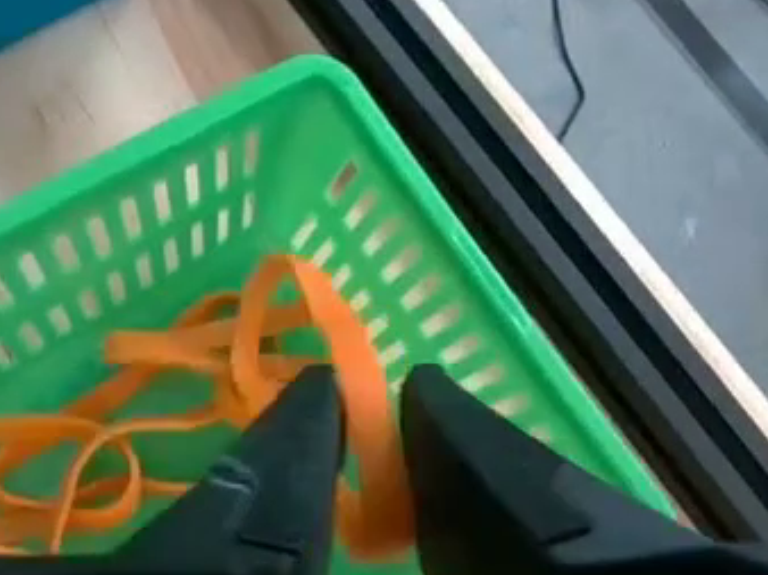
**Relative to the hand, does the black frame rail at [730, 478] fall on the left or right?**
Right.

**how far forward must the claw go to be level with the black frame rail at [730, 478]
Give it in m.**
About 0.052m.

